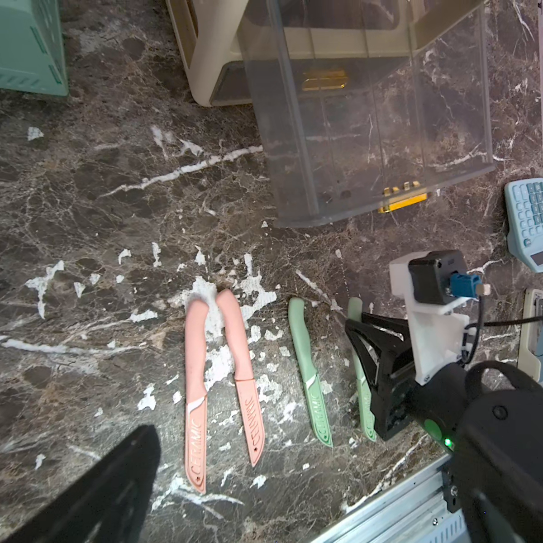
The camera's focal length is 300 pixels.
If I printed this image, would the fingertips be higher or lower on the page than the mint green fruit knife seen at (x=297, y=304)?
Lower
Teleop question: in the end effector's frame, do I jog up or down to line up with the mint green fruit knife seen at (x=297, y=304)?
Down
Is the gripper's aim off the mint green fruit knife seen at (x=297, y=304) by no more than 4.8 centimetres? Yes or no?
No
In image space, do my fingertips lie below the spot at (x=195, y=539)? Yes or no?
No
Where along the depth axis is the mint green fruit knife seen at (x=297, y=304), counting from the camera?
32.2 centimetres
